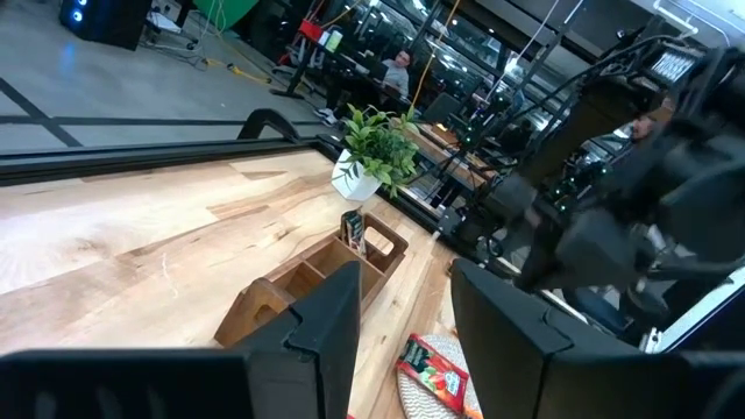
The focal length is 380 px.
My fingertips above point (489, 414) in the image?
yes
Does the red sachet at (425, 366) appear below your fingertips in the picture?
yes
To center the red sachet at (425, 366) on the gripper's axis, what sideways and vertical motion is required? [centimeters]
3.9 centimetres to the right; 21.1 centimetres down
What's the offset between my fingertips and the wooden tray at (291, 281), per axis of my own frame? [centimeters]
8.6 centimetres to the left; 11.7 centimetres down; 20.3 centimetres forward
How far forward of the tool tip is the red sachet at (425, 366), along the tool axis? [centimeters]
20.1 centimetres
